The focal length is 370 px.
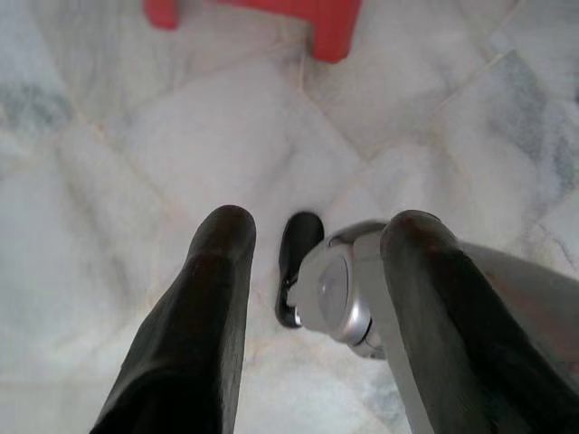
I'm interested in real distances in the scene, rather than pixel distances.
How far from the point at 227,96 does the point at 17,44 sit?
35.4 cm

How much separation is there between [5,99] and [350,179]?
1.949ft

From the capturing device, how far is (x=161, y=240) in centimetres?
63.0

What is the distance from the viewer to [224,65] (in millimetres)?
624

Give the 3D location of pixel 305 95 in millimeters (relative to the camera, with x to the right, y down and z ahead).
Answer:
(22, -210, 634)

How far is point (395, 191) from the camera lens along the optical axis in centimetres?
65.0

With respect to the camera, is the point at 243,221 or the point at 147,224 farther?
the point at 147,224

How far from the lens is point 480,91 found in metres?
0.657

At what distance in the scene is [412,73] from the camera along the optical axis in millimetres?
646

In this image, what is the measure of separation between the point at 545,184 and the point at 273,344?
574mm

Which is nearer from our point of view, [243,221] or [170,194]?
[243,221]

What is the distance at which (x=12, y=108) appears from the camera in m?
0.609

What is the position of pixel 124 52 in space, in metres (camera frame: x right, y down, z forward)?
(-0.283, -0.277, 0.615)

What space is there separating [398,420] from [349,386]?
0.114 m

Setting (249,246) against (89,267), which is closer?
(249,246)

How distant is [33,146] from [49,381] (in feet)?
1.320

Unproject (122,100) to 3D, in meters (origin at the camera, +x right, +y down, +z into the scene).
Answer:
(-0.287, -0.196, 0.618)

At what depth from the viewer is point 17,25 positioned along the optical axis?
606 millimetres

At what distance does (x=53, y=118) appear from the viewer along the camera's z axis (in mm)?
613

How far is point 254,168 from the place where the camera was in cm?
63.3

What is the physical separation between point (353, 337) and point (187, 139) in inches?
18.69
